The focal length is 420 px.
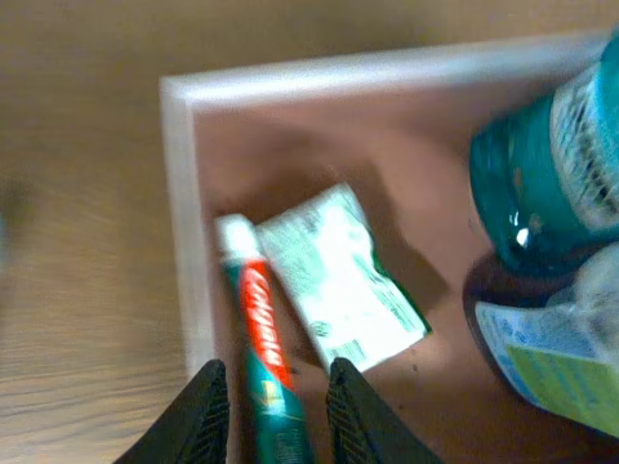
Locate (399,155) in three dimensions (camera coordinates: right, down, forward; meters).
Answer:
(0.053, -0.046, 0.254)

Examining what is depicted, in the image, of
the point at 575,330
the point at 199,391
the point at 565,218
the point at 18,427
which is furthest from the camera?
the point at 18,427

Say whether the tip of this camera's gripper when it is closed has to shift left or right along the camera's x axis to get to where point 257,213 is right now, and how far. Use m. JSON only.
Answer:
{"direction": "left", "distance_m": 0.023}

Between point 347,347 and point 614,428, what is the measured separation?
0.347 feet

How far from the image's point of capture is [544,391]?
193mm

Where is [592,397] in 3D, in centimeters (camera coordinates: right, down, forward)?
(10.7, 6.3, 16.4)

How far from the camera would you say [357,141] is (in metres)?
0.252

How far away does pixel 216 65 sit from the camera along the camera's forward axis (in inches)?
10.00

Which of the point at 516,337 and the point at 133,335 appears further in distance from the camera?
the point at 133,335

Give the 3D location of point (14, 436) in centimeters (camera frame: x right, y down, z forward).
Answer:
(-15.6, 10.8, 21.0)

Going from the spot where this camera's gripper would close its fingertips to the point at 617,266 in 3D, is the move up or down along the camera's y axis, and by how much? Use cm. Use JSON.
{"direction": "up", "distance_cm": 2.2}

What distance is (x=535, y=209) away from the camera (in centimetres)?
20.2

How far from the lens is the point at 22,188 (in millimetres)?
230

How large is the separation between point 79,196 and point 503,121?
0.239 metres

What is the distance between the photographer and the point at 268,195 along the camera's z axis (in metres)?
0.243

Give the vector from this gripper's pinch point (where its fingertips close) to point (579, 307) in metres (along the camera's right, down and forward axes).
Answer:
(0.102, -0.007, 0.057)

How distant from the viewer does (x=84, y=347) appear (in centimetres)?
22.0

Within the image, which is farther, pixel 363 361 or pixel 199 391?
pixel 363 361

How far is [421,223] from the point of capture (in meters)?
0.249

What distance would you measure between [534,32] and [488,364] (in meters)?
0.212

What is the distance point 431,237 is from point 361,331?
0.077m

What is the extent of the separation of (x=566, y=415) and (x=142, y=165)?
24.7 cm

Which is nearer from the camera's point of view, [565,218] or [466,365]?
[565,218]

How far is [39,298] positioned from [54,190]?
0.062 meters

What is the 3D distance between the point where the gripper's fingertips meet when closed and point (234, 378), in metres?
0.134

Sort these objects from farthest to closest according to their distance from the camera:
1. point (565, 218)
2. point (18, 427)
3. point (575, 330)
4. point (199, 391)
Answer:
1. point (18, 427)
2. point (565, 218)
3. point (575, 330)
4. point (199, 391)

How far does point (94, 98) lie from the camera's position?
0.798 feet
